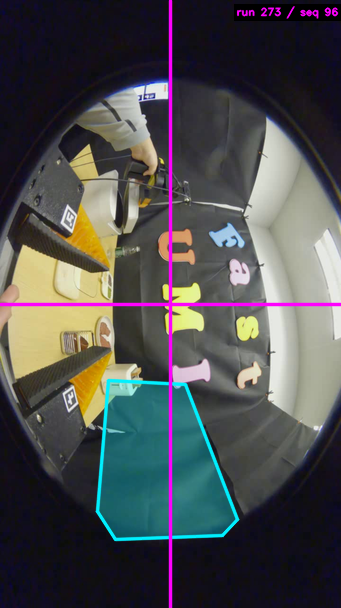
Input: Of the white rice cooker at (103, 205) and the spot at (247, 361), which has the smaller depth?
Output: white rice cooker at (103, 205)
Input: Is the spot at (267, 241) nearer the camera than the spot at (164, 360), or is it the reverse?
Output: spot at (164, 360)
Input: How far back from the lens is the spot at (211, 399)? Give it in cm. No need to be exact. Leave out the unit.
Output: 93
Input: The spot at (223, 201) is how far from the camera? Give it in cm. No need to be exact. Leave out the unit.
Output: 112
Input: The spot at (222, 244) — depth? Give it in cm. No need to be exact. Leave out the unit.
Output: 114
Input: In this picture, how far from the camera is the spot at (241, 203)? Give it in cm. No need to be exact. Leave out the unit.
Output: 111
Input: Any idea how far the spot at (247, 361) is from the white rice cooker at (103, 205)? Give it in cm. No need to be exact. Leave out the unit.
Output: 142
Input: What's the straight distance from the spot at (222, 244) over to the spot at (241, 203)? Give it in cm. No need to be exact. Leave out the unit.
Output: 63
